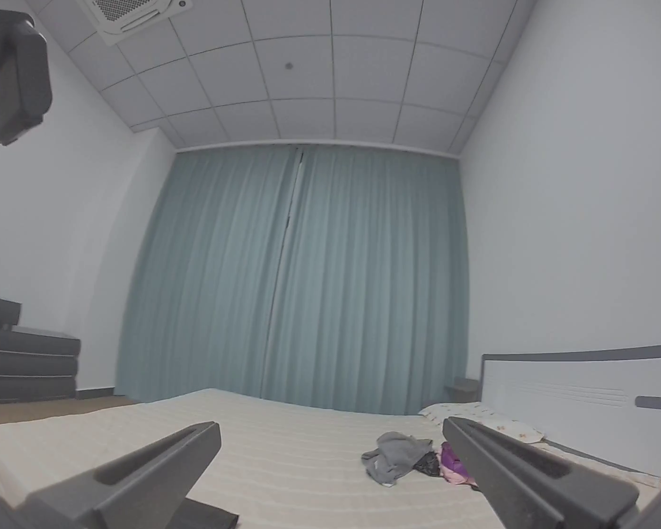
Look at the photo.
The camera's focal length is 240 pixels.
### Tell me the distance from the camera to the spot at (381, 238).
Depth: 2.20 metres.

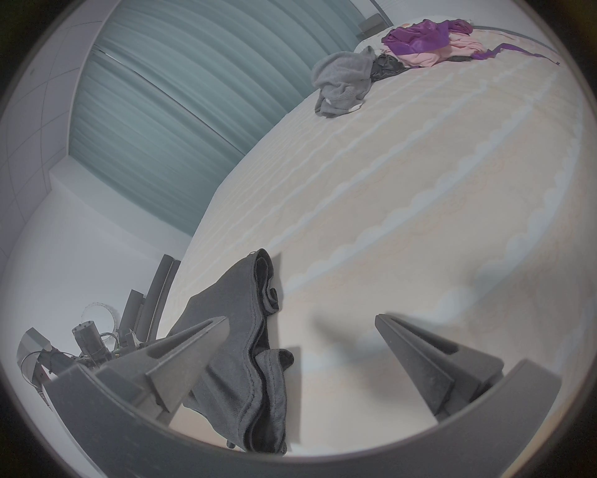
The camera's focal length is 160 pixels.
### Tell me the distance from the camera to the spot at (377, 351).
Depth: 0.08 metres.

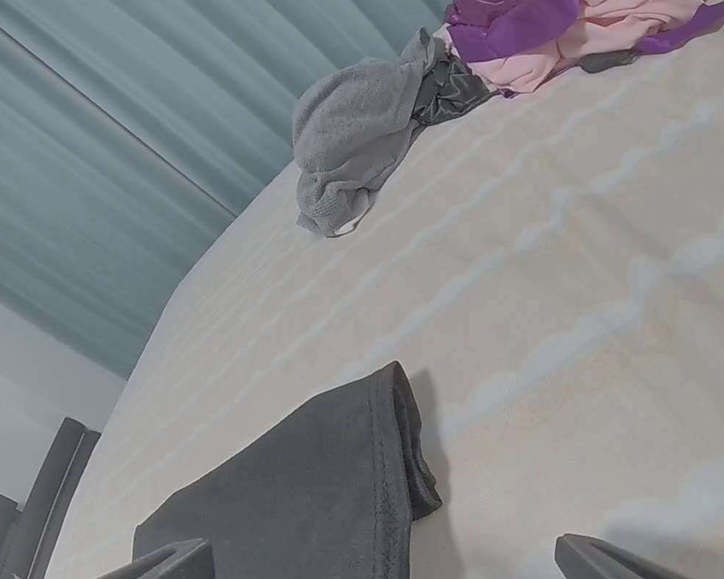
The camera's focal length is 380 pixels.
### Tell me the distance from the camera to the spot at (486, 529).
Depth: 0.11 metres.

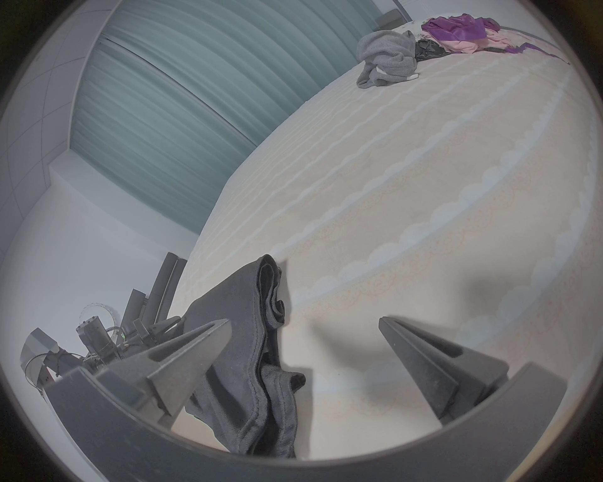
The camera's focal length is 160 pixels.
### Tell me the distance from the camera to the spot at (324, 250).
Depth: 0.16 metres.

